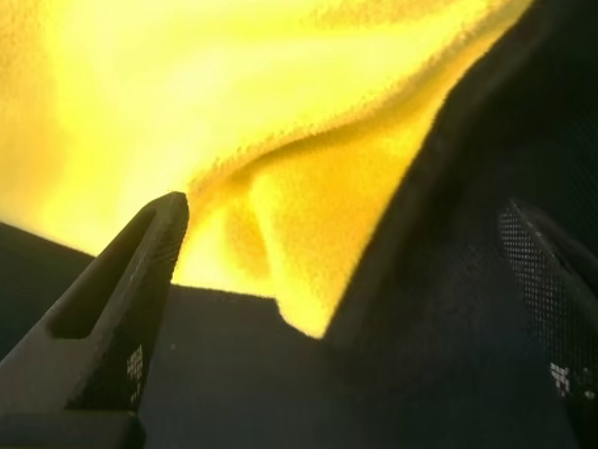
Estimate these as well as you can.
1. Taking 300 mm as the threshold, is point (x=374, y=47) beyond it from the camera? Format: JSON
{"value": false}
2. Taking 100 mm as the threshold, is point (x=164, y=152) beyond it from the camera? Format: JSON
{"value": true}
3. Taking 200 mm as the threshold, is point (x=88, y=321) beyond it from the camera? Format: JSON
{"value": false}
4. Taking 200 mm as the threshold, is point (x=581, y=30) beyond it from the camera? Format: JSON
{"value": false}
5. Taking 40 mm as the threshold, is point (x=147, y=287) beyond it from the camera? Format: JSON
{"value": true}
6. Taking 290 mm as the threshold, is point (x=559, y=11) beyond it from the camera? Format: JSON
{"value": false}
